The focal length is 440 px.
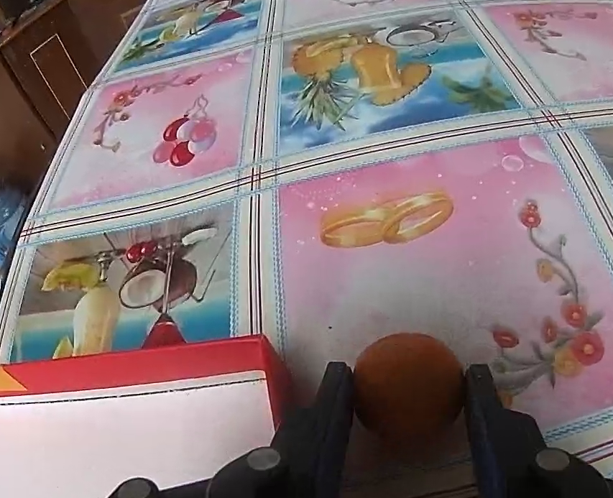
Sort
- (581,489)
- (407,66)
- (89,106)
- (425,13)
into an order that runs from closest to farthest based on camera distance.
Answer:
(581,489) < (407,66) < (425,13) < (89,106)

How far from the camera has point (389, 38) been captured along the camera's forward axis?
259mm

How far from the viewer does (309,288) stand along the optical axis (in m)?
0.165

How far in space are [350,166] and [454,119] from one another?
5.6 cm

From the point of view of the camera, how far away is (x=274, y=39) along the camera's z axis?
292 millimetres

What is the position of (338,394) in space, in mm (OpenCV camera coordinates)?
(7, 35, 103)

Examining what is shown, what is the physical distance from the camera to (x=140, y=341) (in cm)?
17.2

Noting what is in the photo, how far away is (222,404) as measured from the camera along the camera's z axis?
13.8cm

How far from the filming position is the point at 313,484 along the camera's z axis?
0.073 metres

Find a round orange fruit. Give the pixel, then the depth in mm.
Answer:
(408,386), 105 mm

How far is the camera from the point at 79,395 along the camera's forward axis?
150mm

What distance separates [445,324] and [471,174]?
0.070 metres

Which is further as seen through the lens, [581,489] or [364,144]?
[364,144]

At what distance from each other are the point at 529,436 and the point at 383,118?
0.556ft

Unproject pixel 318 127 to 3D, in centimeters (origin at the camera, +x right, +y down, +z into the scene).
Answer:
(0.5, -6.1, 21.8)

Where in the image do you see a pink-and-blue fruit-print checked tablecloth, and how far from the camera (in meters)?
(427,177), 0.180 meters

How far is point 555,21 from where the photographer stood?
23.8 centimetres

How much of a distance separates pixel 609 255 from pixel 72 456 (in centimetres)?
21.6

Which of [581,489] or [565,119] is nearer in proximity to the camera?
[581,489]
